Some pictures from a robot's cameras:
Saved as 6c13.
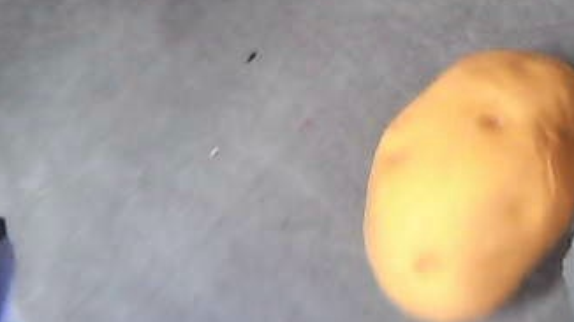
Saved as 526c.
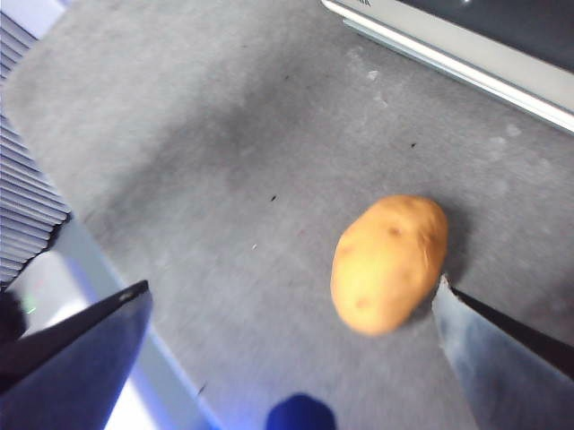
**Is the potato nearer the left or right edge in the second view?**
Right.

